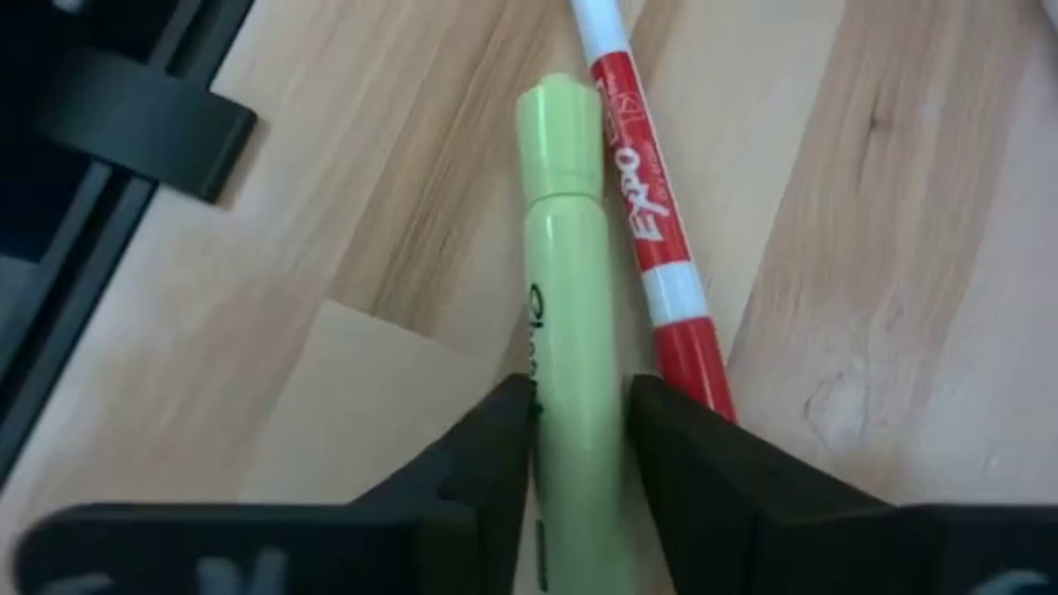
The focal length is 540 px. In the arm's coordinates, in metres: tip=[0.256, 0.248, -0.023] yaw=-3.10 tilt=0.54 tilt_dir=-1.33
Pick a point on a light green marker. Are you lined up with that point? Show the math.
Light green marker: at (571, 250)
Going straight down, the gripper lands at: (582, 390)
Gap right in the image ≈ -0.001 m
Gap up in the image ≈ 0.024 m
Image right, in the arm's axes = (cos(yaw), sin(yaw)) = (cos(-3.10), sin(-3.10)) = (-0.999, -0.042)
Image up, in the arm's axes = (-sin(yaw), cos(yaw)) = (0.042, -0.999)
Move = gap right × image right + gap up × image up = -0.001 × (-0.999, -0.042) + 0.024 × (0.042, -0.999) = (0.002, -0.024) m
Target = tip + move = (0.256, 0.248) + (0.002, -0.024) = (0.258, 0.224) m
Distance to move = √(0.002² + (-0.024)²) = 0.024 m
Lined up (within 0.02 m)? 0.024 ≥ 0.02, so no
